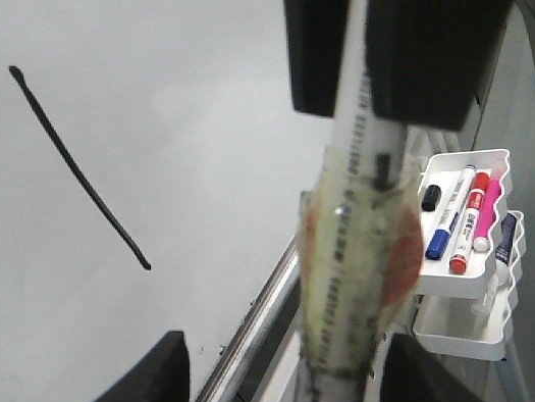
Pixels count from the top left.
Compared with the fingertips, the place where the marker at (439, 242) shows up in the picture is higher.
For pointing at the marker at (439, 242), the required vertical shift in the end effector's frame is down.
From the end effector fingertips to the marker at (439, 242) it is 386 millimetres.
